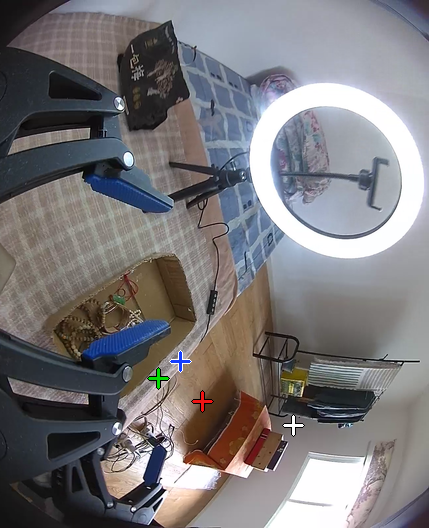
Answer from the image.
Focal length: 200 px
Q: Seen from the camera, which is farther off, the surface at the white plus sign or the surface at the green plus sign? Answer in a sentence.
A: My answer is the surface at the white plus sign.
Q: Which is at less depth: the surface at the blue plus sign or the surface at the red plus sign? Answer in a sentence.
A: I'd say the surface at the blue plus sign.
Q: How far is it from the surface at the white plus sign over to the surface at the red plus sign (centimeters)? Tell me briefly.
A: Approximately 204.2 cm.
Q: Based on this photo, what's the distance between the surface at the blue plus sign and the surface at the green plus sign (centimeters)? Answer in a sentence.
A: The distance is about 8.5 cm.
